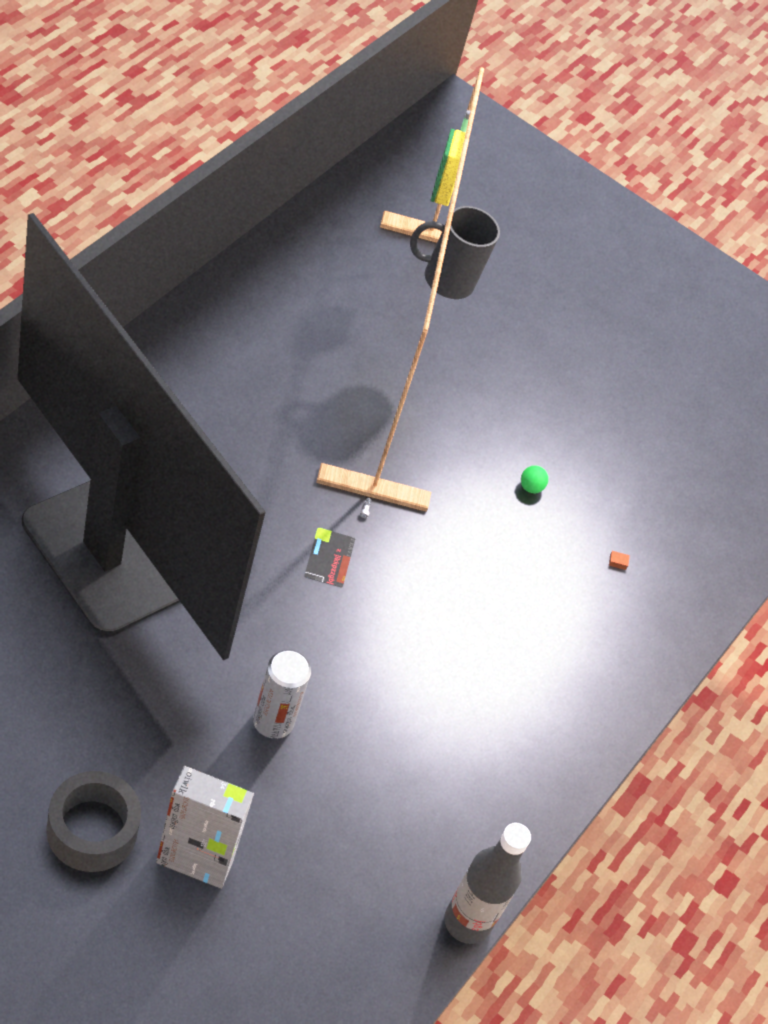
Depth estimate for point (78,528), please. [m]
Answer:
around 2.42 metres
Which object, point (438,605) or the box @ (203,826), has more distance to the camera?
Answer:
point (438,605)
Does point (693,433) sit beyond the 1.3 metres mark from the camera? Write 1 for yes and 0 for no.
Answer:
1
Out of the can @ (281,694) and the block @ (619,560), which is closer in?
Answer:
the can
